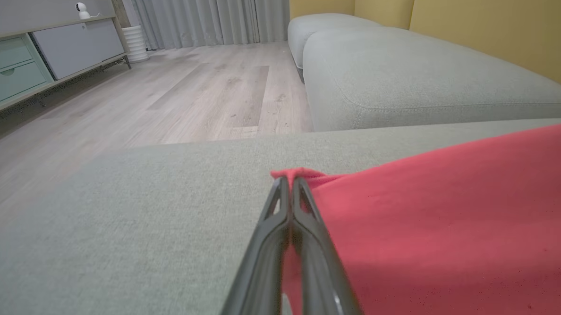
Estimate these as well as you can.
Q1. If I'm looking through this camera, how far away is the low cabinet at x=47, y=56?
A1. 60.6 inches.

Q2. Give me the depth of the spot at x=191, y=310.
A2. 5.3 inches.

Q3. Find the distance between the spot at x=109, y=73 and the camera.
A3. 92.0 inches.

